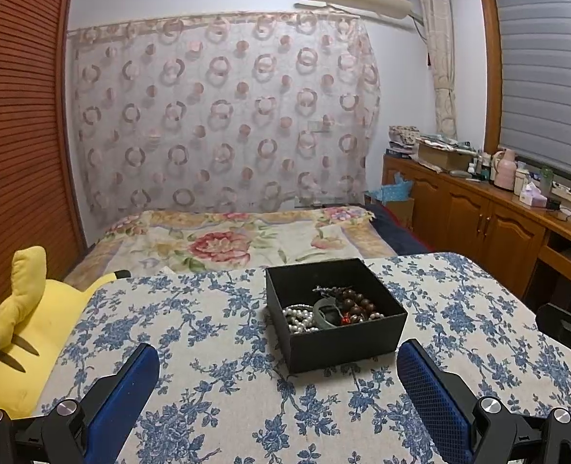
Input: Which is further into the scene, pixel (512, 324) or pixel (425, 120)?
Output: Pixel (425, 120)
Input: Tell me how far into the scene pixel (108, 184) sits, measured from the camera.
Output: About 1.92 metres
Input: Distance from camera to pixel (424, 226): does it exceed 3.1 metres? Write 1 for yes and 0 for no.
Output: 0
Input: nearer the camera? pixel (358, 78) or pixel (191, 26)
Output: Pixel (191, 26)
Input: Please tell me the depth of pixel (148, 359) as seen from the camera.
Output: About 0.09 metres
